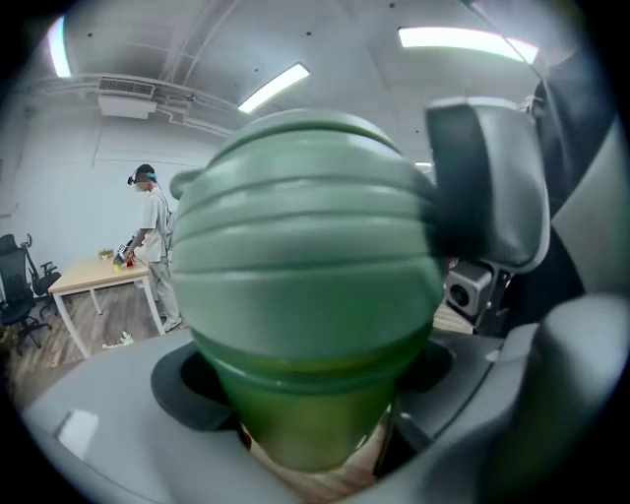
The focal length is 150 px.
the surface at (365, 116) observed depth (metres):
2.6
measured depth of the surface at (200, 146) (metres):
2.2
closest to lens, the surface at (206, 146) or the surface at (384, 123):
surface at (206, 146)
